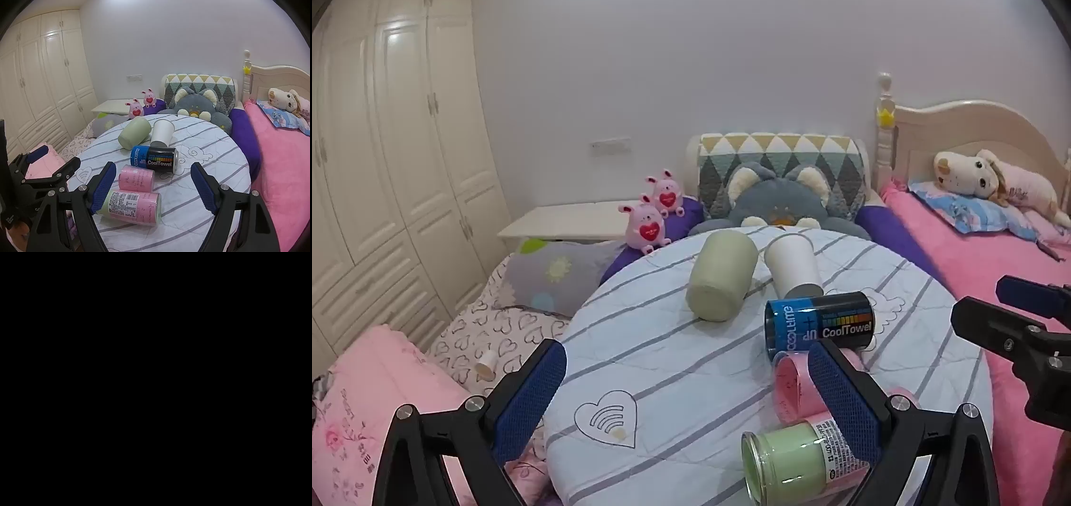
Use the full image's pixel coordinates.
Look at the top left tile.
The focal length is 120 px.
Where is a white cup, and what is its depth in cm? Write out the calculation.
Position in the image: (162, 133)
Edges: (152, 131), (172, 135)
Size in pixels = sqrt((172 - 152)^2 + (135 - 131)^2) = 20 px
Real size ≈ 6.0 cm
Depth = focal length * real size / size in pixels = 120 * 6.0 / 20 = 36.0 cm
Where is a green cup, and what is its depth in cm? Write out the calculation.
Position in the image: (134, 135)
Edges: (121, 145), (147, 120)
Size in pixels = sqrt((147 - 121)^2 + (145 - 120)^2) = 36 px
Real size ≈ 12.0 cm
Depth = focal length * real size / size in pixels = 120 * 12.0 / 36 = 40.0 cm
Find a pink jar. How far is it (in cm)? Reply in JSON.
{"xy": [137, 178], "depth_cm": 22.9}
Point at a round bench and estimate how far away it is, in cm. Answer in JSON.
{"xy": [203, 155], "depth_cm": 31.4}
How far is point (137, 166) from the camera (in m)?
0.282
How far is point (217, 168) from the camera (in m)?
0.267
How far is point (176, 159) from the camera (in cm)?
26.8
